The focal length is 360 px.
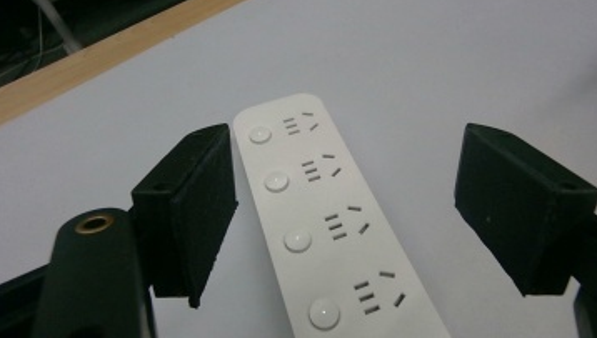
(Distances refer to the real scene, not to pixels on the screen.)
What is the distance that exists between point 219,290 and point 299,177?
8.4 cm

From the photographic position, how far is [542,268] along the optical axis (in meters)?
0.08

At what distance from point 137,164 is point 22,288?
24.2 cm

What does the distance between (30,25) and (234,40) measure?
5.287ft

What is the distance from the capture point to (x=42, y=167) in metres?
0.30

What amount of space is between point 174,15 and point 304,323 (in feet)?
1.38

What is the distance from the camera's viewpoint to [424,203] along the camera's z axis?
9.49 inches

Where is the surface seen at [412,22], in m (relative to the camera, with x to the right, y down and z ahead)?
(0.121, -0.156, 0.375)

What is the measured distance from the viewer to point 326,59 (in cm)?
35.1

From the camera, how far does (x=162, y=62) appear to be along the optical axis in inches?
14.84

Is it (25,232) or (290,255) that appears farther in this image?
(25,232)

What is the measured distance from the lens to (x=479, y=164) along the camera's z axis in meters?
0.10

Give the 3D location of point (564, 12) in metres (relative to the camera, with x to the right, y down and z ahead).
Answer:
(0.278, -0.164, 0.357)

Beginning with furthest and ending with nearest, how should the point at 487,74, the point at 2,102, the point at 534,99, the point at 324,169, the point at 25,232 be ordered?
the point at 2,102
the point at 487,74
the point at 534,99
the point at 25,232
the point at 324,169

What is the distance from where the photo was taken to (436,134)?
0.28 meters

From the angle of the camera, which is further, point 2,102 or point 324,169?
point 2,102

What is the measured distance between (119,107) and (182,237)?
1.010 feet

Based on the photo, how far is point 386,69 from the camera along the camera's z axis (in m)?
0.33

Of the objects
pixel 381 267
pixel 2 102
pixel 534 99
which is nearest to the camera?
pixel 381 267

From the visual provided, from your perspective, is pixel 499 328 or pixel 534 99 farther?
pixel 534 99

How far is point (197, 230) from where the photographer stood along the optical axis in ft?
0.27

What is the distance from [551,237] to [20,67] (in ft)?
6.55

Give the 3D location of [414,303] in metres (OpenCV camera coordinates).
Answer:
(0.057, 0.066, 0.174)
